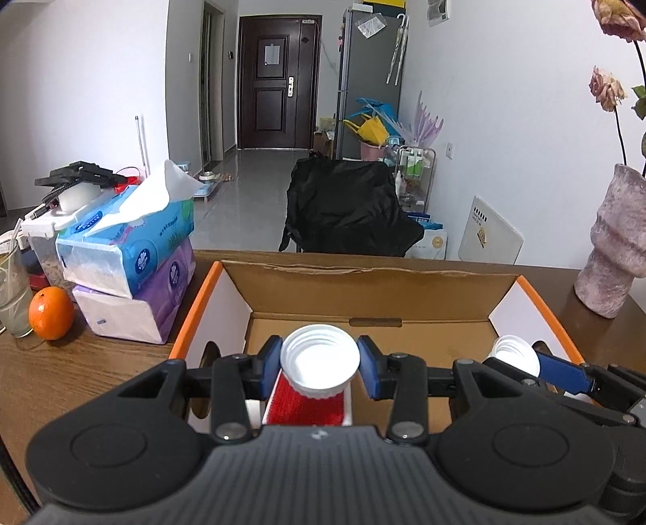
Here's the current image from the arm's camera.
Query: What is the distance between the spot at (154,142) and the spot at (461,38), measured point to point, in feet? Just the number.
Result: 7.8
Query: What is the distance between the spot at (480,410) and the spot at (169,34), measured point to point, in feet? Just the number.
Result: 9.1
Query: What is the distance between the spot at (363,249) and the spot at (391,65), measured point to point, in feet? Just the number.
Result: 6.6
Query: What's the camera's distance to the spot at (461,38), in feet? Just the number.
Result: 3.9
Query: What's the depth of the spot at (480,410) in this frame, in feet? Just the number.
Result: 0.2
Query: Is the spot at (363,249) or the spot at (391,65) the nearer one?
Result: spot at (363,249)
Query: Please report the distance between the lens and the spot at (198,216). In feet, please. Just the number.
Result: 7.4
